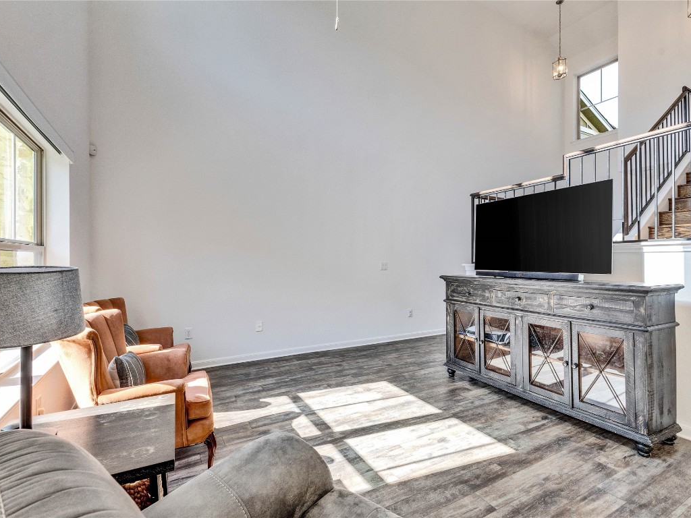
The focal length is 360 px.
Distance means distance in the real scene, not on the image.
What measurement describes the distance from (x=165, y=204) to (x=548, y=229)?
3.68 metres

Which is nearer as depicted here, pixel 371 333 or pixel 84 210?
pixel 84 210

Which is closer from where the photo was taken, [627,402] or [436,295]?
[627,402]

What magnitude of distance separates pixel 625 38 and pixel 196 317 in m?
7.34

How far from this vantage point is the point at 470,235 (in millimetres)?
5788

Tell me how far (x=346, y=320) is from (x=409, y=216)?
177cm

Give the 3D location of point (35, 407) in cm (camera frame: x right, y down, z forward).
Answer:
(-169, 81, 189)

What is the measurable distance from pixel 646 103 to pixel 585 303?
480 centimetres

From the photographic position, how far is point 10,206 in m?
2.23

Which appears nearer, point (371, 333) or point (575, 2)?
point (371, 333)

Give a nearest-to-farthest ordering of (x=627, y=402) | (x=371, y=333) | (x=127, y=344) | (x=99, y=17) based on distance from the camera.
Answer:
(x=627, y=402), (x=127, y=344), (x=99, y=17), (x=371, y=333)

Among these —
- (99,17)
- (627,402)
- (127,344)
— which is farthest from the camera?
(99,17)

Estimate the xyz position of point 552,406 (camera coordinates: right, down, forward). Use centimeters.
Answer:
(153, 109, 268)

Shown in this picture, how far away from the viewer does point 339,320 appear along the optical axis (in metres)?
4.71

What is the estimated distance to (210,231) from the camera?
3.99 meters

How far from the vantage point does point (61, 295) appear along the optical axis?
1.16 meters

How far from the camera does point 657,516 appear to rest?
1.71 meters

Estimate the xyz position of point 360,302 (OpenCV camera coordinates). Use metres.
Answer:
(0.19, 0.59, 4.86)

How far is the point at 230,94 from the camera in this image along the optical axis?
4095 mm

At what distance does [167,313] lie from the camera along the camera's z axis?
12.4ft

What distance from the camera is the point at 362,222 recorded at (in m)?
4.88

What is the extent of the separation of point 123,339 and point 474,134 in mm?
5584

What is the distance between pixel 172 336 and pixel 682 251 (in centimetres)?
407
